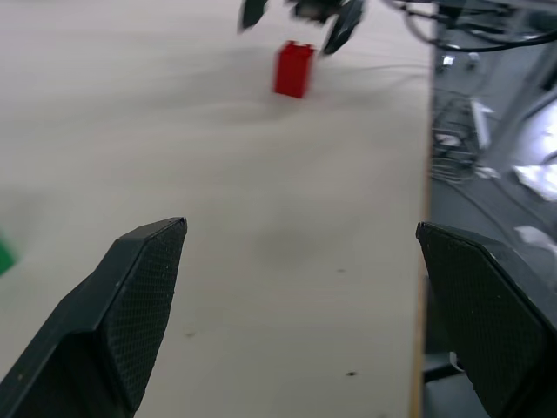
Operator: What's the grasp width for the red cube?
Robot: Roughly 3.0 cm.
Operator: How far is the red cube from where the picture was taken?
Robot: It's roughly 29.9 cm from the lens.
